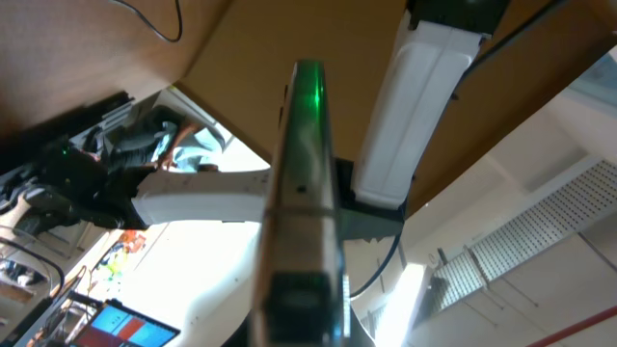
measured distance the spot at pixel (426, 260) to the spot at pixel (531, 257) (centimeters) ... 88.9
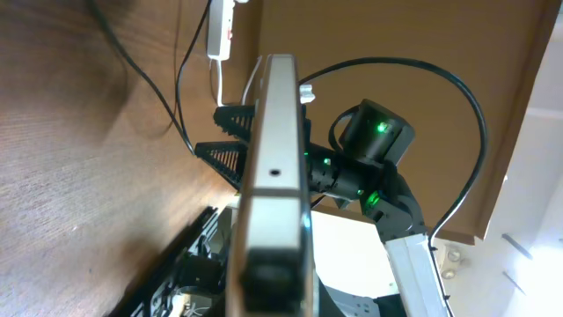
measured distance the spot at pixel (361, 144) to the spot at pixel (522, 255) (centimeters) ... 284.8
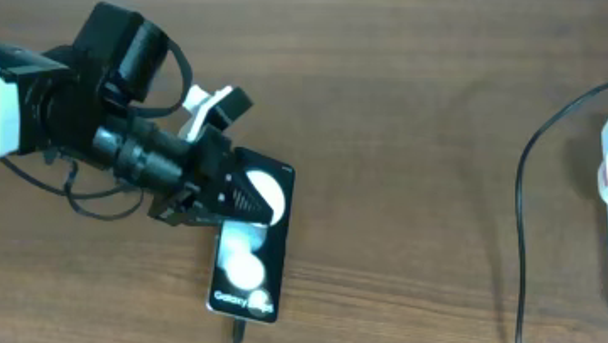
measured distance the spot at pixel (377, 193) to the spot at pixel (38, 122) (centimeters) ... 33.0
